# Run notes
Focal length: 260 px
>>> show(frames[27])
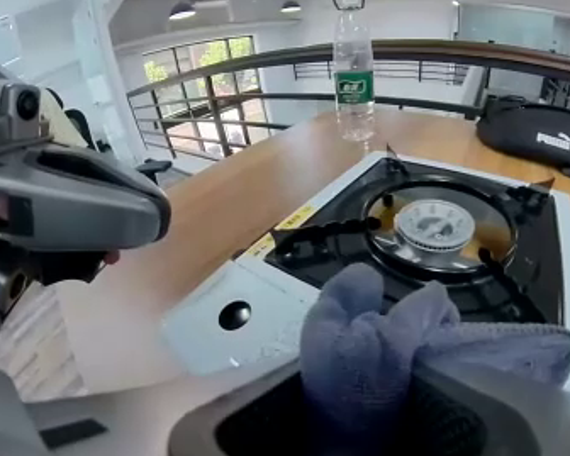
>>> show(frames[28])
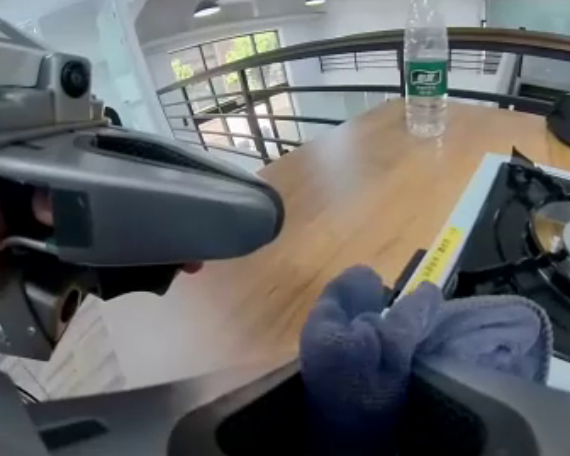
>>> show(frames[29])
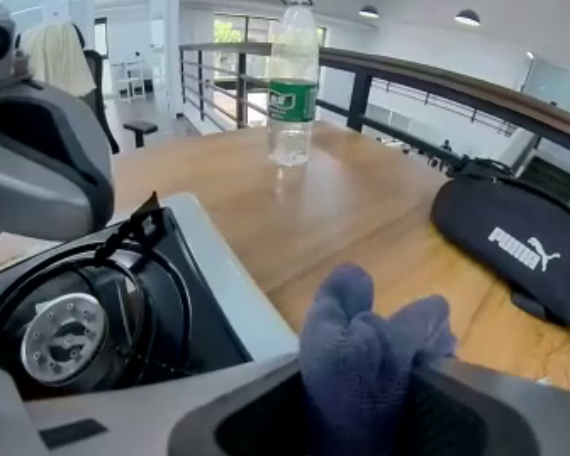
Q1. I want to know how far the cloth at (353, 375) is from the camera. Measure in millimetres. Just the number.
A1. 74

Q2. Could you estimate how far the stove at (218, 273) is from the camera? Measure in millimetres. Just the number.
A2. 191

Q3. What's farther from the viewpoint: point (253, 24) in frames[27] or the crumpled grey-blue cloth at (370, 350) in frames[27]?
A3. point (253, 24) in frames[27]

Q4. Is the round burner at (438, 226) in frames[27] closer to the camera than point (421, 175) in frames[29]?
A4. yes

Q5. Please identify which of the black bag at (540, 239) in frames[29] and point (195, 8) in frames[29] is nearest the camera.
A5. black bag at (540, 239) in frames[29]

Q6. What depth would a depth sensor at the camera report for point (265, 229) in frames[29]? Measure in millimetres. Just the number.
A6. 361

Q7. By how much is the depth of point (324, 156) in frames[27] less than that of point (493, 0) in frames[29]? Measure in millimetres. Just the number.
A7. 2197

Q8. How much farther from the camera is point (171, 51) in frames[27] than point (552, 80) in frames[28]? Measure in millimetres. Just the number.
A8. 2101

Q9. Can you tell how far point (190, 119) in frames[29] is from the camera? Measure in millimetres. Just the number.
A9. 3172

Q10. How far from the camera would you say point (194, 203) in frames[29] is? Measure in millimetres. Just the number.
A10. 270

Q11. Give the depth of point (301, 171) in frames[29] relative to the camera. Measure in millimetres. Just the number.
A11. 502

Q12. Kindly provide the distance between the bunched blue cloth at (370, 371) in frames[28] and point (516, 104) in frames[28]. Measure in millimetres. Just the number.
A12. 989

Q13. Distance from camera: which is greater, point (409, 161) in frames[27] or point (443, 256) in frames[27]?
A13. point (409, 161) in frames[27]

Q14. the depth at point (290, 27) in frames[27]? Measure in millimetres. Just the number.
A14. 5596

